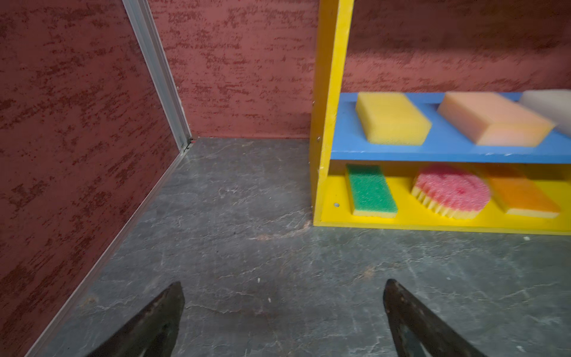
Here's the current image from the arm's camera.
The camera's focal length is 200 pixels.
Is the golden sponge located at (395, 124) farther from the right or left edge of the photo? left
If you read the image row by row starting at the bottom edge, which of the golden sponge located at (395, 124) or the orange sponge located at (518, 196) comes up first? the orange sponge
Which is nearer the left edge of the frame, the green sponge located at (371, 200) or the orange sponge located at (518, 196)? the green sponge
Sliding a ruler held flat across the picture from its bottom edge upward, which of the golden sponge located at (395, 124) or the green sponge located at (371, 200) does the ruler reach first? the green sponge
